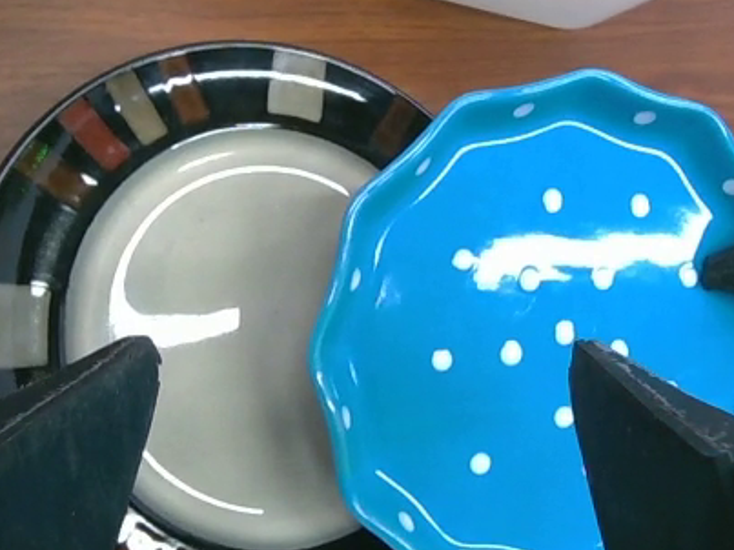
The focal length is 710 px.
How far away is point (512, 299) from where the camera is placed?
10.24 inches

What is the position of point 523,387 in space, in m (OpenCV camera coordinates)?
(0.058, 0.041, 0.261)

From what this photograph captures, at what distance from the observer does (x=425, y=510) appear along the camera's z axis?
25.3 centimetres

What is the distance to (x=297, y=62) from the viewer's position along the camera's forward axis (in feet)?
0.936

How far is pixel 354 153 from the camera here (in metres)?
0.300

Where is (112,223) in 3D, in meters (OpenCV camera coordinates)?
(-0.088, -0.018, 0.250)

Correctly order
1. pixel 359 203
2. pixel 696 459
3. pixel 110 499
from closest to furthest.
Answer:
1. pixel 696 459
2. pixel 110 499
3. pixel 359 203

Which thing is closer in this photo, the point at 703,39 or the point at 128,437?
the point at 128,437

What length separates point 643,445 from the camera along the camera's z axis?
0.104 meters

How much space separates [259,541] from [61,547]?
151mm

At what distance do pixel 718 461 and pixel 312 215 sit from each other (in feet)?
0.732

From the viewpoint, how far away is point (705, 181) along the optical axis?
268 millimetres

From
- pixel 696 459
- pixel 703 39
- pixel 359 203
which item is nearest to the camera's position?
pixel 696 459

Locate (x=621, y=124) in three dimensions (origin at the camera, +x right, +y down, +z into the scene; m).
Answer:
(0.096, -0.057, 0.260)

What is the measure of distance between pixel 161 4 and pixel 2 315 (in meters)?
0.154

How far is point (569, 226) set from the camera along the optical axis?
264mm

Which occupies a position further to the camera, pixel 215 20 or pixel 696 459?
pixel 215 20

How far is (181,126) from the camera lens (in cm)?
26.6

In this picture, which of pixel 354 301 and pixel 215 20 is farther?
pixel 215 20

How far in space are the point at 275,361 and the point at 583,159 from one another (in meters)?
0.139

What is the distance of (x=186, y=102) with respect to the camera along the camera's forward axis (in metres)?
0.265

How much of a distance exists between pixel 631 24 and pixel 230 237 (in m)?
0.356

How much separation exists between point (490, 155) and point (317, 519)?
0.147 metres
